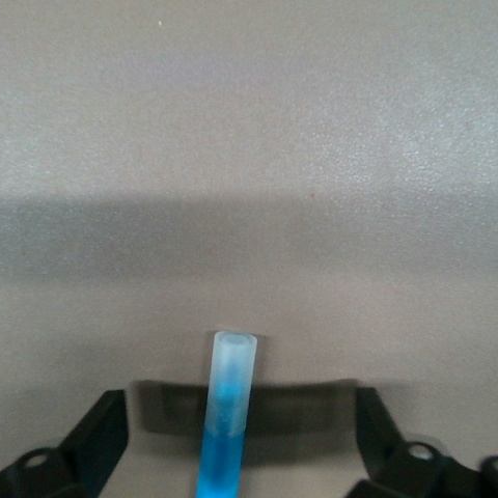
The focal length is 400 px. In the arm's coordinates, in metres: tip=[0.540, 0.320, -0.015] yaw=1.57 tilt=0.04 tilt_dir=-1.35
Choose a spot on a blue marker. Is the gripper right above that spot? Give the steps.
Blue marker: pixel (228, 410)
Where the gripper would land: (241, 396)
Error right in the image ≈ -0.002 m
Error up in the image ≈ 0.006 m (as if seen from straight overhead; perspective puts the point's pixel below the landing spot)
Image right, in the arm's axes = (cos(yaw), sin(yaw)) = (cos(1.57), sin(1.57)) = (0.001, 1.000)
Image up, in the arm's axes = (-sin(yaw), cos(yaw)) = (-1.000, 0.001)
Move = error right × image right + error up × image up = -0.002 × (0.001, 1.000) + 0.006 × (-1.000, 0.001) = (-0.006, -0.002) m
Target = tip + move = (0.540, 0.320) + (-0.006, -0.002) = (0.534, 0.318) m
Distance to move = √((-0.006)² + (-0.002)²) = 0.006 m
Lined up (within 0.02 m)? 0.006 < 0.02, so yes
